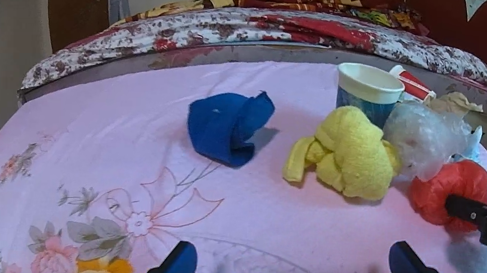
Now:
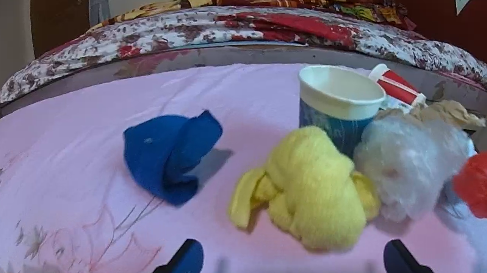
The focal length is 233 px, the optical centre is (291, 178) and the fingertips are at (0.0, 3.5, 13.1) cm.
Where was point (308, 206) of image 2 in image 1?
[354, 157]
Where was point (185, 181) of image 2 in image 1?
[246, 147]
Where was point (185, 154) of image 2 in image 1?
[248, 124]
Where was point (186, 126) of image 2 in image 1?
[247, 102]
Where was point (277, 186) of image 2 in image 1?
[327, 148]
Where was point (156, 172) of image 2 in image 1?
[224, 136]
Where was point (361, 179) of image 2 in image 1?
[388, 146]
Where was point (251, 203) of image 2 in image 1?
[304, 161]
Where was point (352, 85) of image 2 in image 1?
[379, 77]
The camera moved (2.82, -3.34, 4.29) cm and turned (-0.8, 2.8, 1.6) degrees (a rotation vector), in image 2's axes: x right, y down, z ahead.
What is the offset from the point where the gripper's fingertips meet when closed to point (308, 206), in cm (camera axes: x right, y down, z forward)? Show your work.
In image 1: (354, 157)
Lens distortion: small
With the camera's turn undone = (354, 157) rotated by (0.8, -2.8, -1.6) degrees = (341, 152)
Parallax in y = 152 - 206 = -54 px
Pixels from centre = 152 - 178 = -26 px
Depth = (focal length · move down - pixels from centre · move ahead) / parallax = (233 · (-3.34) - (-26) · 4.29) / (-54) = (-778.22 - (-111.54)) / (-54) = -666.68 / (-54) = 12.3 cm
Right of the camera = (x - centre x) · depth / focal length = (308 - 291) · 12.3 / 233 = 0.9 cm
Down from the camera = (y - centre y) · depth / focal length = (206 - 178) · 12.3 / 233 = 1.5 cm
Offset = (right, down, depth) - fingertips = (0.9, 1.5, 12.3) - (0.0, 3.5, 13.1) = (0.9, -2.0, -0.8) cm
Between the fingers? no
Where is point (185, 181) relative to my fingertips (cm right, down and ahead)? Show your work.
In image 1: (246, 147)
Lens distortion: too large to triangulate
Depth by eye ≈ 16.7 cm
Right of the camera ≈ -8.2 cm
Down from the camera ≈ 0.2 cm
Offset = (right, down, depth) - fingertips = (-8.2, 0.2, 16.7) - (0.0, 3.5, 13.1) = (-8.2, -3.3, 3.6) cm
Between the fingers? no
